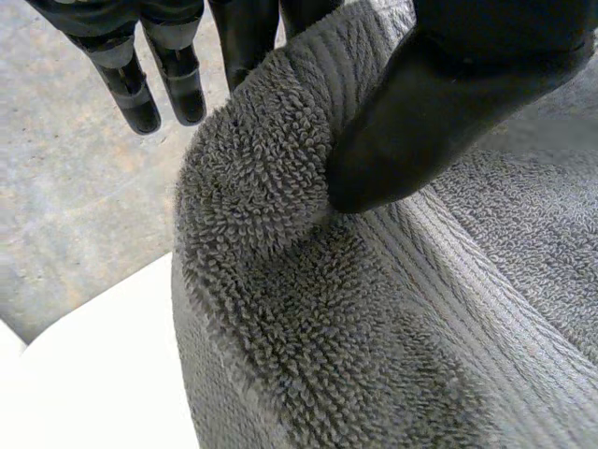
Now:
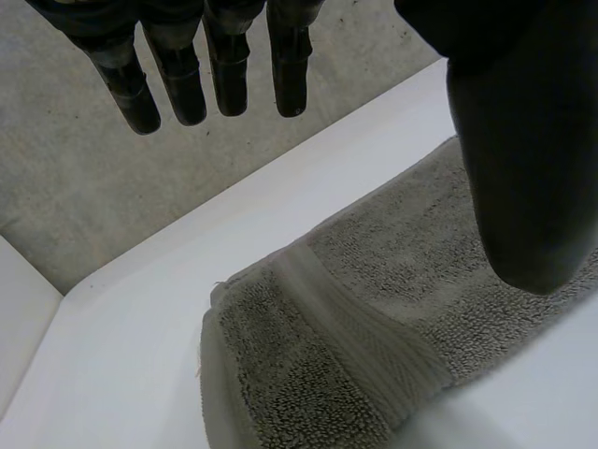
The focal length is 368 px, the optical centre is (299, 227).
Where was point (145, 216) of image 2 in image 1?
[130, 249]
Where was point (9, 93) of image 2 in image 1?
out of view
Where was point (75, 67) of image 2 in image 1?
[57, 80]
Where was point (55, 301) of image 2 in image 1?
[17, 352]
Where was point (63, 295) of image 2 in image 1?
[26, 344]
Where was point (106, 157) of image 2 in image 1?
[89, 182]
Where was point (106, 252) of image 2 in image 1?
[83, 291]
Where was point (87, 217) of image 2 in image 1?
[62, 250]
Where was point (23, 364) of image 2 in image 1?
out of view
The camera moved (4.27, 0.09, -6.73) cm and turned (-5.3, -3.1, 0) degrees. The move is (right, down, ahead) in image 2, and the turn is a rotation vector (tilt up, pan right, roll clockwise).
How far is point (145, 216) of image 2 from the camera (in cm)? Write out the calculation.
Same point in image 1: (130, 249)
Lens distortion: small
Without the rotation = (130, 249) rotated by (5.3, 3.1, 0) degrees = (154, 215)
Parallax in x = 154 - 145 = 9 px, too small to triangulate
Depth ≈ 63.6 cm
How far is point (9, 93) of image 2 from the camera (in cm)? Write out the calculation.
Same point in image 1: out of view, so can't triangulate
Depth ≈ 52.2 cm
